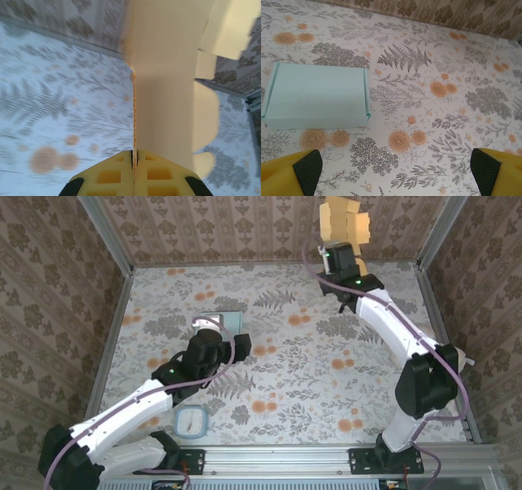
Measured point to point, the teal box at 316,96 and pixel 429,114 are 9 inches apart.
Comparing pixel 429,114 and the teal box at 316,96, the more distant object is pixel 429,114.
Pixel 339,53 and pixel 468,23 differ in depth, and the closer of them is pixel 339,53.
